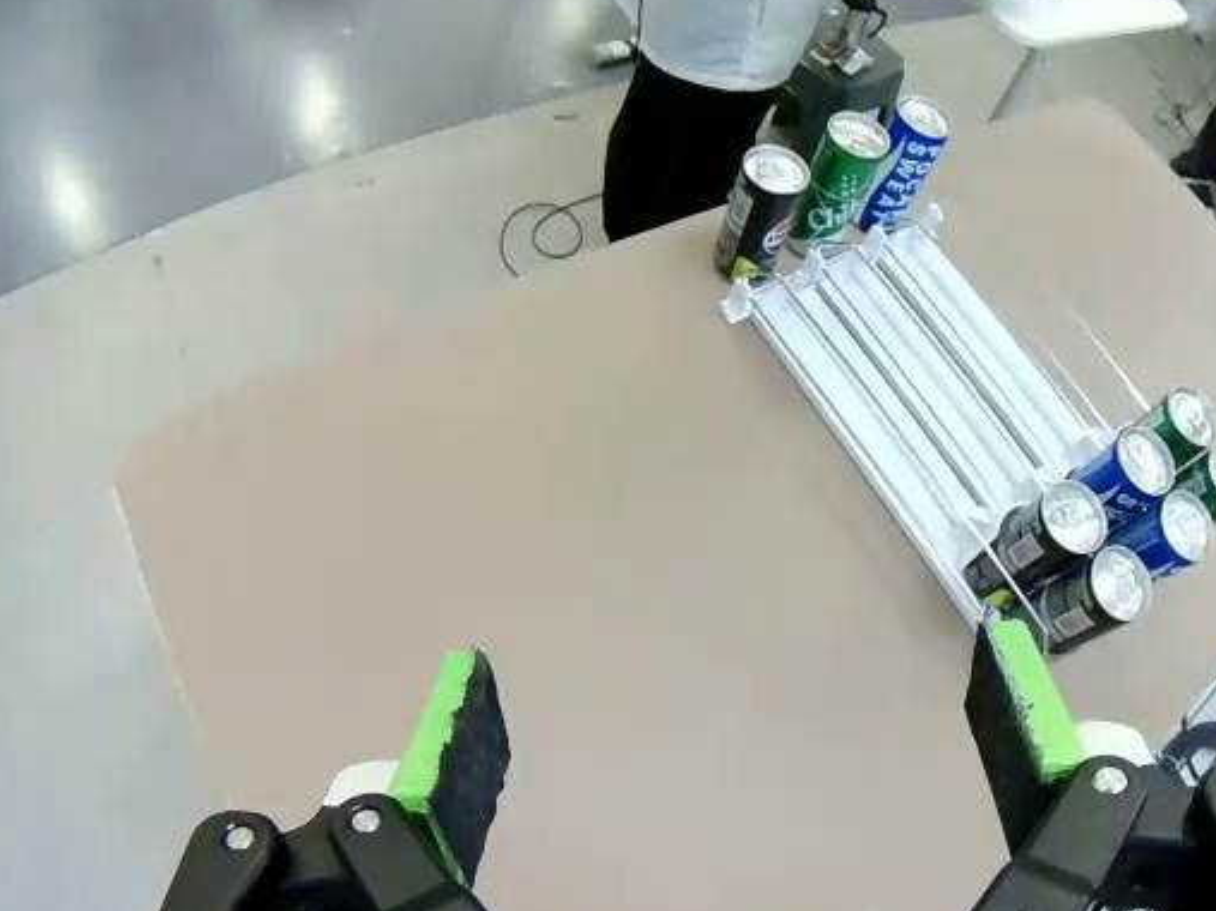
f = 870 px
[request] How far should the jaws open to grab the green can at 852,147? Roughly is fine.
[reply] 48 mm
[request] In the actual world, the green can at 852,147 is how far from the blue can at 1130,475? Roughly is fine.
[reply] 320 mm
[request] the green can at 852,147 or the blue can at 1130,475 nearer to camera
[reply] the blue can
